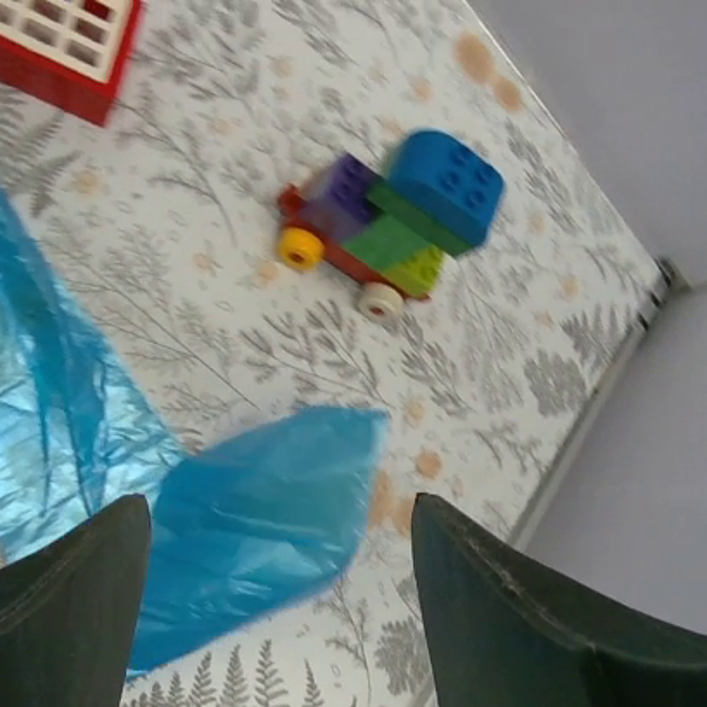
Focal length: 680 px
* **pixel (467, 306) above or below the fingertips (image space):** above
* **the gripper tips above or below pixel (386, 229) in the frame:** below
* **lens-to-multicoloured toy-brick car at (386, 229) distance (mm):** 379
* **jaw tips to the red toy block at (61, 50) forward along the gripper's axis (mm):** 288
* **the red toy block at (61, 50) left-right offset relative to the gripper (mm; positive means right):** -116
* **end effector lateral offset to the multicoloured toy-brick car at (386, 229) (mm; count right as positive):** 56
